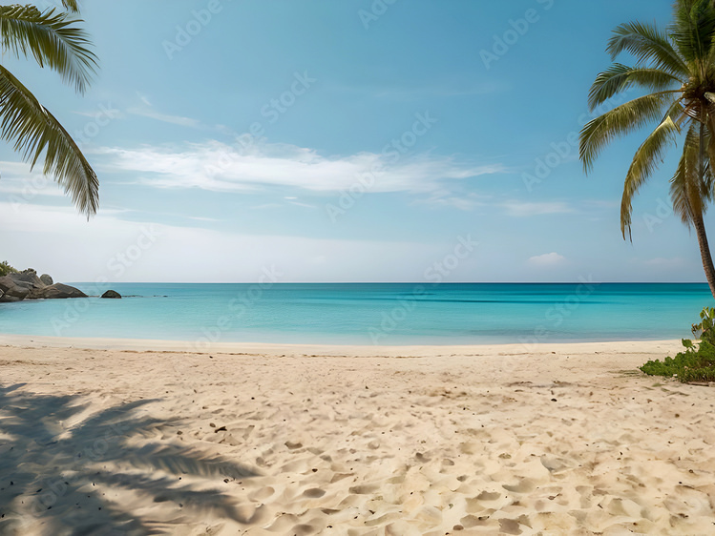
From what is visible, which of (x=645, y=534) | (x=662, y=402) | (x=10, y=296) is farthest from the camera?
(x=10, y=296)

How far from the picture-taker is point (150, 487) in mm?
3348

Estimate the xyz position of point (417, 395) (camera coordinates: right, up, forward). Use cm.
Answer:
(90, -198, 682)

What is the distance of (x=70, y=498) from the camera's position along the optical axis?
301 centimetres

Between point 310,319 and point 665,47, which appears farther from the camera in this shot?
point 310,319

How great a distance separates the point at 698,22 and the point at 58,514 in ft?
45.7

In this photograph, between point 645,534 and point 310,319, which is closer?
point 645,534

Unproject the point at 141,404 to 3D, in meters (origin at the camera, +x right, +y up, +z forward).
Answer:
(-2.94, -1.86, 5.58)

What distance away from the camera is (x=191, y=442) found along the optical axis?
4.43m

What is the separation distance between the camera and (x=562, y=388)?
7455 millimetres

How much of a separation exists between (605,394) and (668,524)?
4.23m

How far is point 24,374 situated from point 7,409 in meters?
3.09

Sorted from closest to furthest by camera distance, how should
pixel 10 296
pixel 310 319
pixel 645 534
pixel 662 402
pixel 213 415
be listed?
pixel 645 534 < pixel 213 415 < pixel 662 402 < pixel 310 319 < pixel 10 296

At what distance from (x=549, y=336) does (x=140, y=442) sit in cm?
2006

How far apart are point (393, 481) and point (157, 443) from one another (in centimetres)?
245

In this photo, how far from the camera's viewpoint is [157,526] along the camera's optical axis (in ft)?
9.24

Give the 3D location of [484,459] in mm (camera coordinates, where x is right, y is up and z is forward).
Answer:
(1174, -1809, 4222)

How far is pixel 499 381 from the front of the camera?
825 cm

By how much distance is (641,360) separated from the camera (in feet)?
38.9

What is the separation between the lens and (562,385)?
7.74m

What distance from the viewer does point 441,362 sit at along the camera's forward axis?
1148 cm

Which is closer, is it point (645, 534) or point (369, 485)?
point (645, 534)

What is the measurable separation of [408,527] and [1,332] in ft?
74.7
